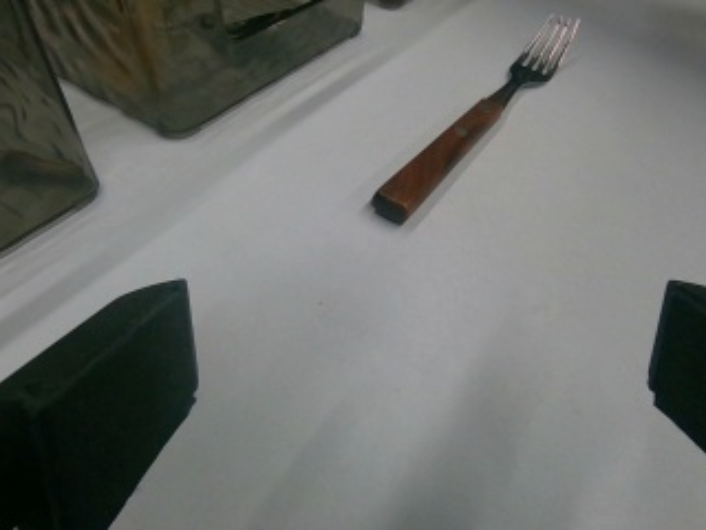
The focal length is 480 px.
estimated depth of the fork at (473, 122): 0.223 meters
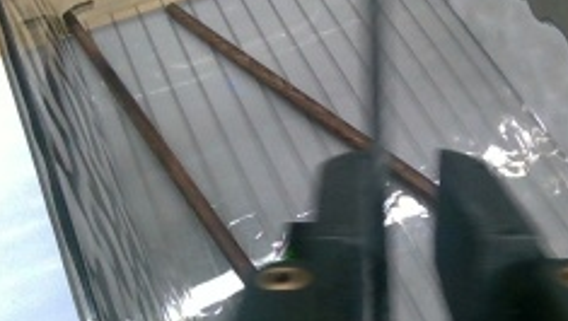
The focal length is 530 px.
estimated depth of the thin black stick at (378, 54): 0.209 meters
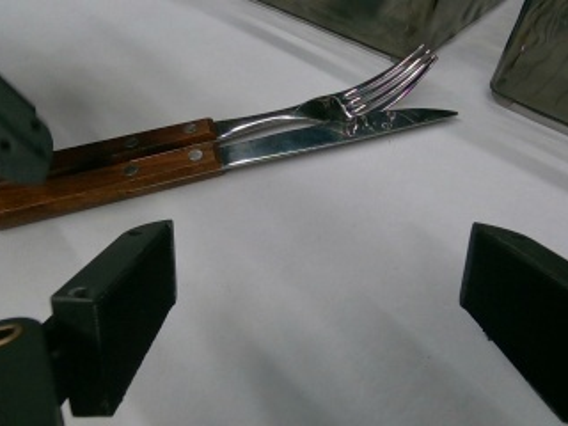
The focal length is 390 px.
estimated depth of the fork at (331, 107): 0.179 meters
